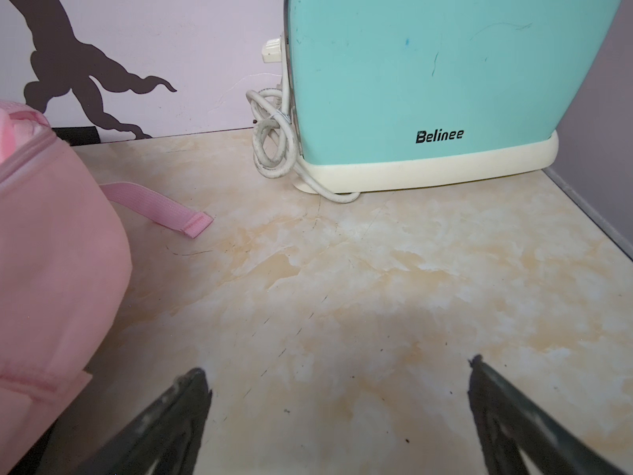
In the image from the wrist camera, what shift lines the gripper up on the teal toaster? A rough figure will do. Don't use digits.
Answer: sixty-four millimetres to the right; eighty-four millimetres up
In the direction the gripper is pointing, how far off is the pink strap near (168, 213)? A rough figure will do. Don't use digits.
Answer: one hundred eighty-seven millimetres
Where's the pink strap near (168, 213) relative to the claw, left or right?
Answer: left
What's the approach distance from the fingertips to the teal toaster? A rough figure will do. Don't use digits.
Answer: one hundred eighty-one millimetres
